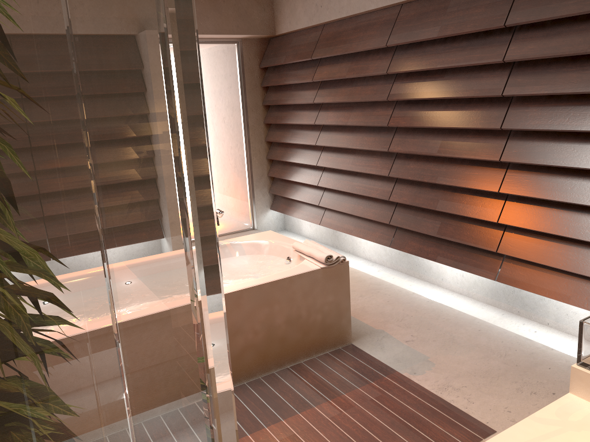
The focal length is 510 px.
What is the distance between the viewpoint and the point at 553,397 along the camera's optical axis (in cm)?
232

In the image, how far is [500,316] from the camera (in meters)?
3.33

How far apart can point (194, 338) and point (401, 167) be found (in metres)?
3.61

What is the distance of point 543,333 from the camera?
10.1ft

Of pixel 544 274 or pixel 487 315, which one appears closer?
pixel 544 274

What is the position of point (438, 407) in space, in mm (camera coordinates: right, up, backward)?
(645, -842, -2300)

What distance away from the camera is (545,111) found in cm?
279

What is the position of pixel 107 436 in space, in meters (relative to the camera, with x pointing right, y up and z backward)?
(-0.12, -0.14, -0.33)

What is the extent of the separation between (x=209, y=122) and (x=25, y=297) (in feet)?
16.5

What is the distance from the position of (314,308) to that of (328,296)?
10cm

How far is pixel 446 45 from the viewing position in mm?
3313

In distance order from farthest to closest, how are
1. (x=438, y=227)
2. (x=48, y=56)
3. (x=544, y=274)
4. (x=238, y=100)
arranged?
(x=238, y=100), (x=438, y=227), (x=544, y=274), (x=48, y=56)

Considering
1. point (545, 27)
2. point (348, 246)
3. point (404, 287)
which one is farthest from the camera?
point (348, 246)

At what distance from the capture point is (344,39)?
13.6ft

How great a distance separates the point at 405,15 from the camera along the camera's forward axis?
3611 millimetres

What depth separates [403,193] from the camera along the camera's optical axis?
3841mm

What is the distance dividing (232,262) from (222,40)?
2793 mm

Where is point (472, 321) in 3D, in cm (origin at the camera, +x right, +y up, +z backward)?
(108, -61, -312)

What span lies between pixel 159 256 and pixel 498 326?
307 cm

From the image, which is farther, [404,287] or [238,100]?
[238,100]

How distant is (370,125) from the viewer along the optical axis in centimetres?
399

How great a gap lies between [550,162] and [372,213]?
5.30ft

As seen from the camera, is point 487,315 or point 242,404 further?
point 487,315
